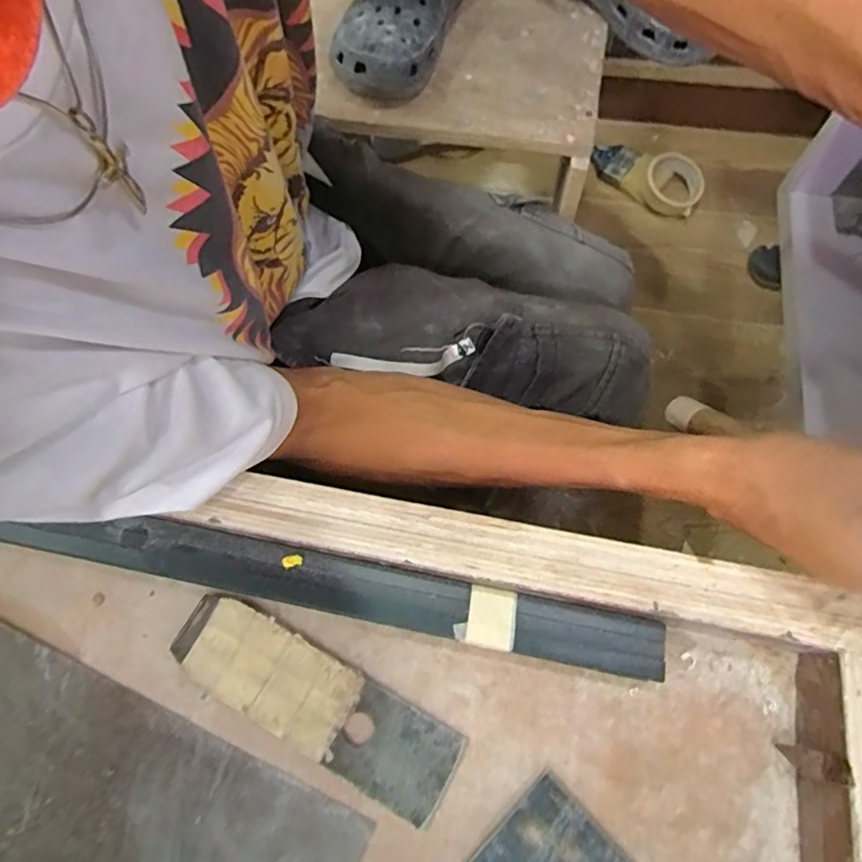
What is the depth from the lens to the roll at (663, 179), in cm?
88.7
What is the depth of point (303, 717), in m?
0.314
